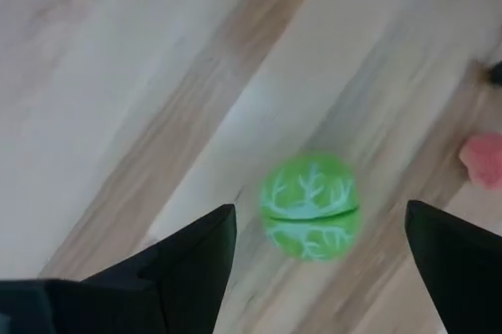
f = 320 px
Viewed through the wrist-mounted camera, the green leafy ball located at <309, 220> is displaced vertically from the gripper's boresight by 1.9 cm down.
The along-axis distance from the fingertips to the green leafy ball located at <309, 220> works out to 3.0 cm.
